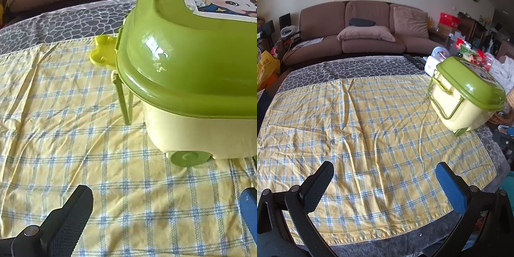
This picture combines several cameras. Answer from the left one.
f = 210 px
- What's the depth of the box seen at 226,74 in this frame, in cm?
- 13.0cm
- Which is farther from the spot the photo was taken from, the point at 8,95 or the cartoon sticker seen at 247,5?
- the point at 8,95
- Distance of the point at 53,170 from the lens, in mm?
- 294mm
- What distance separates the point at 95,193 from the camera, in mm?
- 265mm
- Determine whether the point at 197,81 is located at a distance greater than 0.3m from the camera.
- no
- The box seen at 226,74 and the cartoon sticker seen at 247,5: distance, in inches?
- 3.5in
